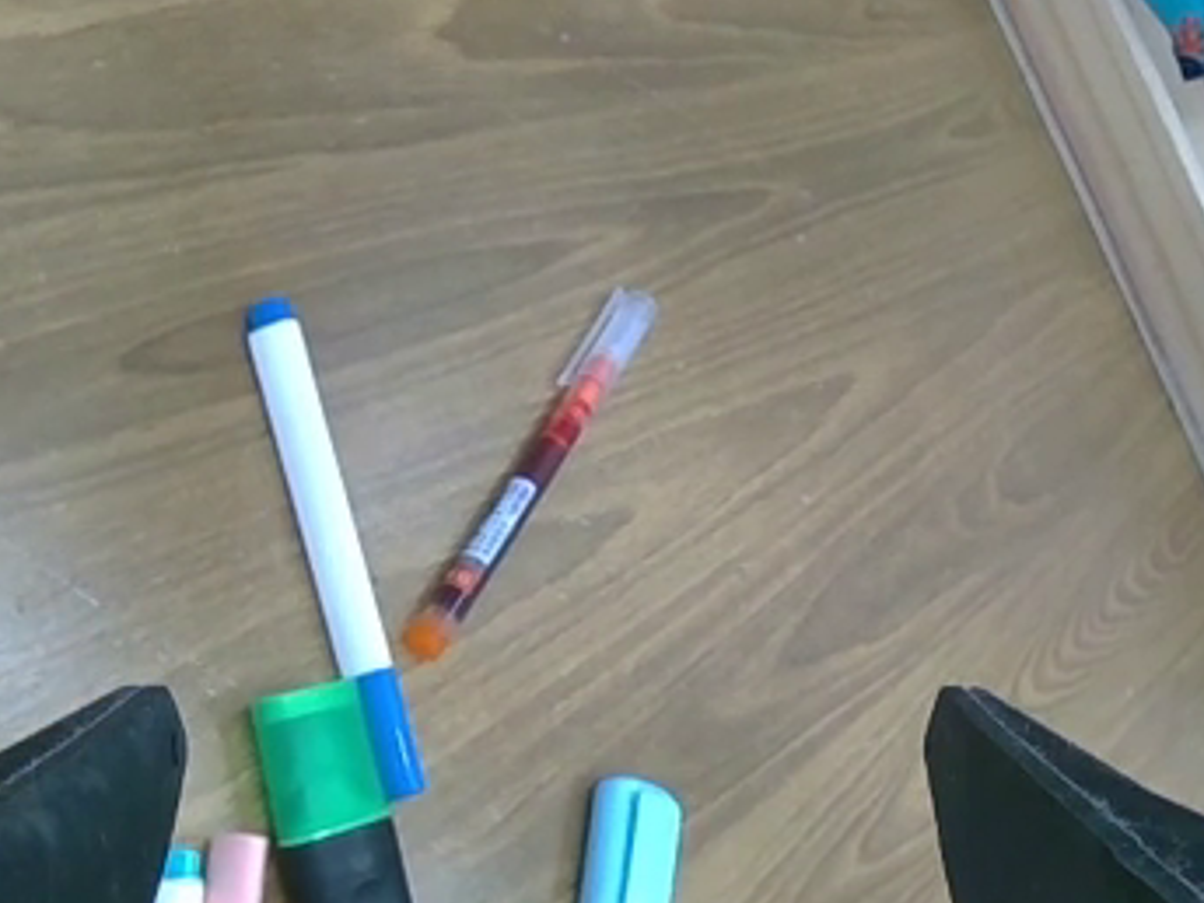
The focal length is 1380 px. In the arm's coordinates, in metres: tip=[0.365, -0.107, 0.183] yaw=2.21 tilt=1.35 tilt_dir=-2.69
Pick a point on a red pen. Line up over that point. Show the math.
Red pen: pixel (610, 344)
Going straight down, the gripper lands at: (35, 900)
Error right in the image ≈ 0.137 m
Error up in the image ≈ 0.173 m
Image right, in the arm's axes = (cos(yaw), sin(yaw)) = (cos(2.21), sin(2.21)) = (-0.597, 0.803)
Image up, in the arm's axes = (-sin(yaw), cos(yaw)) = (-0.803, -0.597)
Move = error right × image right + error up × image up = 0.137 × (-0.597, 0.803) + 0.173 × (-0.803, -0.597) = (-0.221, 0.007) m
Goal = tip + move = (0.365, -0.107) + (-0.221, 0.007) = (0.144, -0.100) m
Distance to move = √((-0.221)² + 0.007²) = 0.221 m
Already lined up (within 0.02 m)? 0.221 ≥ 0.02, so no
